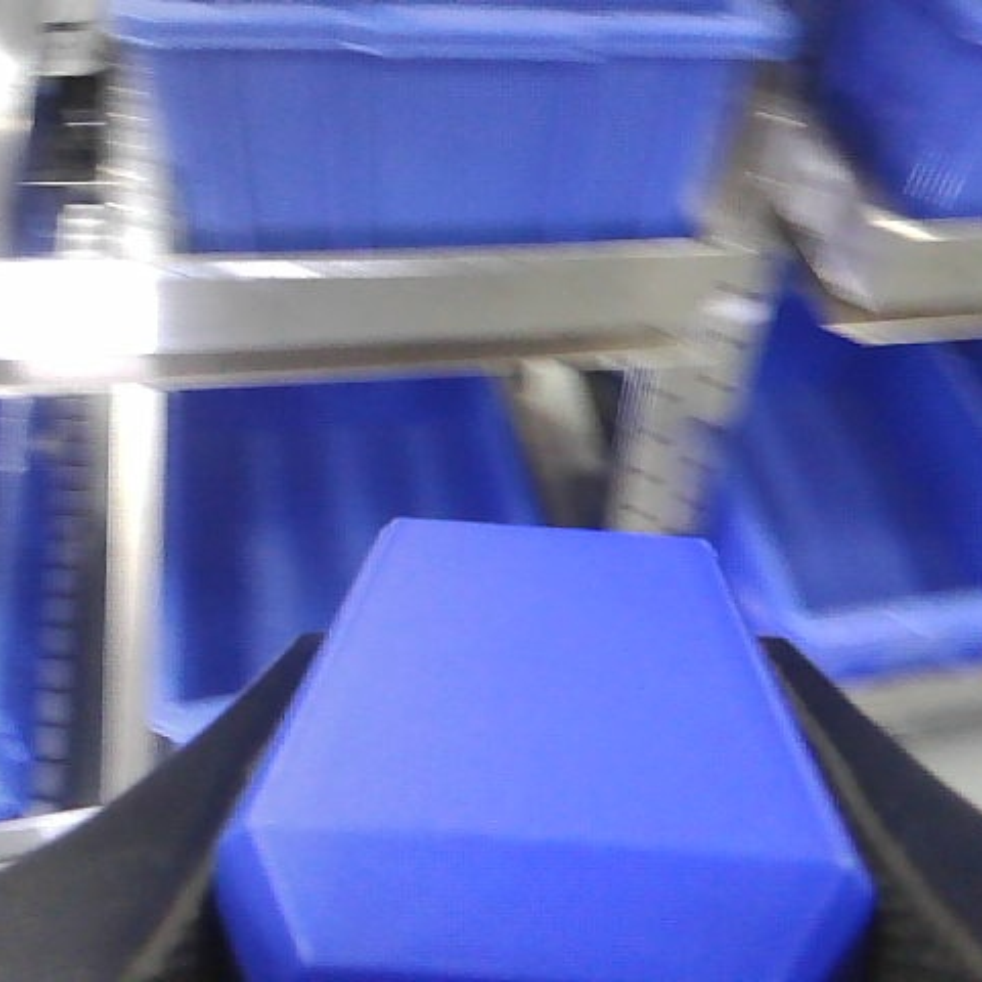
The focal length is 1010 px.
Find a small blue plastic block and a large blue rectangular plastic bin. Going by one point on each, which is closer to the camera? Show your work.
Small blue plastic block: pixel (539, 772), depth ≈ 8.3 cm
Large blue rectangular plastic bin: pixel (326, 123), depth ≈ 58.7 cm
Comparison: 8.3 < 58.7
Answer: small blue plastic block
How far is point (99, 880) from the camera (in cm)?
7.0
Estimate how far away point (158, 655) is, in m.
0.866
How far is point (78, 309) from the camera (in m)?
0.612
